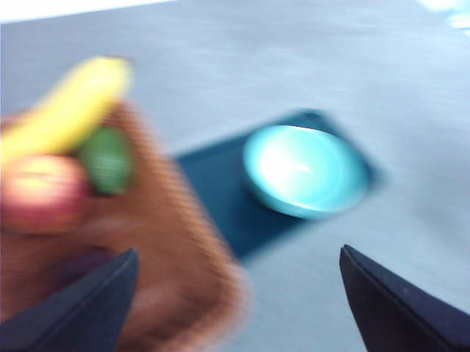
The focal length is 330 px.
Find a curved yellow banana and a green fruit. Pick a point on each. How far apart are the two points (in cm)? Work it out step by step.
Curved yellow banana: pixel (57, 125), depth ≈ 32.3 cm
Green fruit: pixel (105, 154), depth ≈ 33.1 cm
Offset in the image plane ≈ 5.0 cm
Depth offset = 33.1 - 32.3 = 0.8 cm
Total distance = √(offset in the image plane² + depth offset²) = √(5.0² + 0.8²) = 5.1 cm
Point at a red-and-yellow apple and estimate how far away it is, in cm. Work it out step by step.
Position in the image: (45, 187)
Edges: (45, 155), (45, 232)
Apparent size = 232 - 155 = 77 px
Actual size ≈ 6.9 cm
Depth = focal length · actual size / apparent size = 330 · 6.9 / 77 = 29.6 cm
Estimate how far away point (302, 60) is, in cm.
61.0
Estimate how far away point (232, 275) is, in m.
0.283
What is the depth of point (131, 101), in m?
0.470
